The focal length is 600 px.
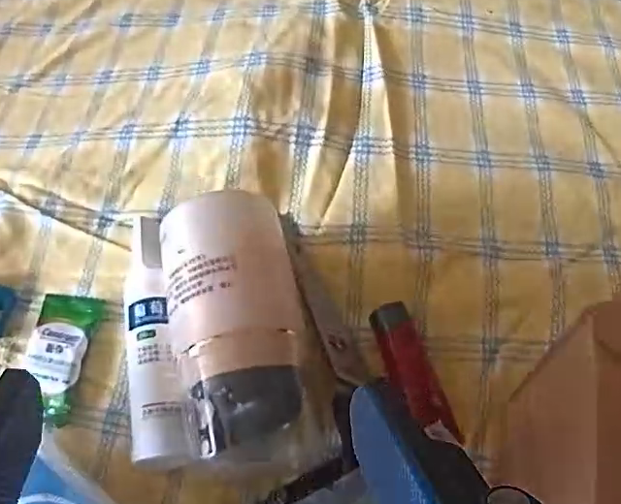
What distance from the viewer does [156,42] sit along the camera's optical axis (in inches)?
12.51

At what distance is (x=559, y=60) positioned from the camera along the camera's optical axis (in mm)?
299

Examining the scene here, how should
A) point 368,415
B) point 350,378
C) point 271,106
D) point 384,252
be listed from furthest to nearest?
point 271,106 > point 384,252 > point 350,378 > point 368,415

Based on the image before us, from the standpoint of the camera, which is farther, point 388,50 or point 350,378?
point 388,50

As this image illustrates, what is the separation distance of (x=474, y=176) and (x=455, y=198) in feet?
0.051

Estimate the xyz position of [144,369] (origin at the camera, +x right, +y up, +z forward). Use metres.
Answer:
(-0.059, -0.043, 0.206)

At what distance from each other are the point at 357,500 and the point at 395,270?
9.7cm

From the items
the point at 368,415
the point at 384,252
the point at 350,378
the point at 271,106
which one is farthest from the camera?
the point at 271,106

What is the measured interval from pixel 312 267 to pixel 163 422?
87 mm

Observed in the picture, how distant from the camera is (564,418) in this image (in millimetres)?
146

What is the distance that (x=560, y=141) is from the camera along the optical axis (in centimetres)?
27.2

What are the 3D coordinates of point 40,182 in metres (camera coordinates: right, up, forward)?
(-0.130, 0.033, 0.267)

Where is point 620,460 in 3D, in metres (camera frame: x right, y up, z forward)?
(0.073, -0.048, 0.119)

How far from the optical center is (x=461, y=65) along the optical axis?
0.977 ft

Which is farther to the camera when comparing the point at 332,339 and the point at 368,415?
the point at 332,339

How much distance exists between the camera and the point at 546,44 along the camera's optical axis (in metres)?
0.305

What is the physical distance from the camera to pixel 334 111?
0.277 metres

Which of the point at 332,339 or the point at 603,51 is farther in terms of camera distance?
the point at 603,51

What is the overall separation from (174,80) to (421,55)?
0.431 ft

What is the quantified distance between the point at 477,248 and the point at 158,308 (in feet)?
0.434

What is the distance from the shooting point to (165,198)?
262 mm

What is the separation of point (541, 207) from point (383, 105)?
0.293ft

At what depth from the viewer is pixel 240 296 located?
0.627 ft
